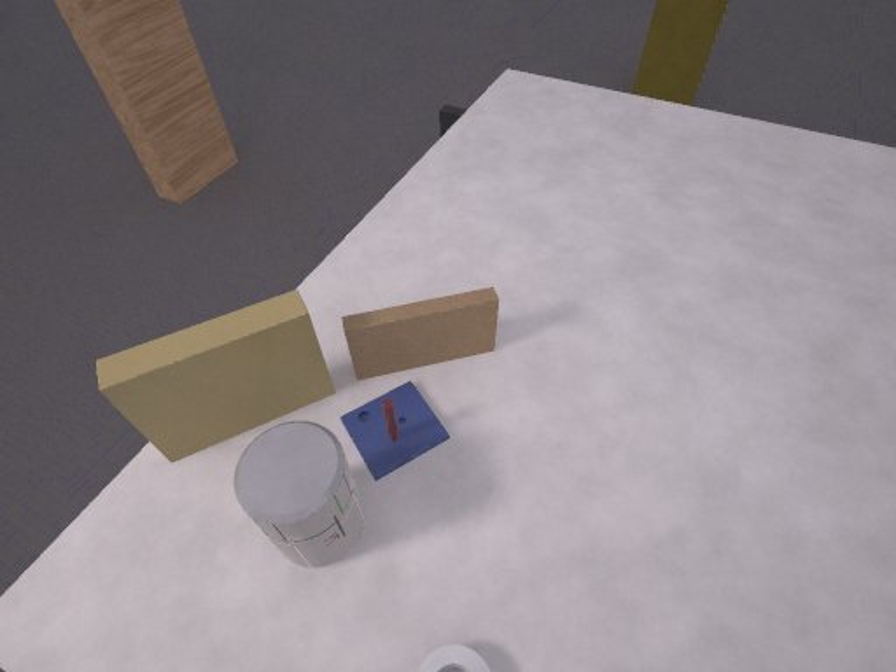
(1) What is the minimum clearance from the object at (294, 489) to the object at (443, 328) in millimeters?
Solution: 106 mm
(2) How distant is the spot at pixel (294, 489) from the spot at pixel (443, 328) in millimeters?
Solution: 212 mm
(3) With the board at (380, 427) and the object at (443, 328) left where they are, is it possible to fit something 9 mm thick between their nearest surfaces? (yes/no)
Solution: yes
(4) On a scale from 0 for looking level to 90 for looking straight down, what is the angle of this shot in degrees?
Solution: 51°
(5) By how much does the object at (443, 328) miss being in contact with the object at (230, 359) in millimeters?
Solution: 24 mm
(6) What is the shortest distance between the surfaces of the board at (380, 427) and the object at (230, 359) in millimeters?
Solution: 31 mm
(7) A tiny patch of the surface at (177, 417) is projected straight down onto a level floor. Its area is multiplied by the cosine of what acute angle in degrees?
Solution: 90°
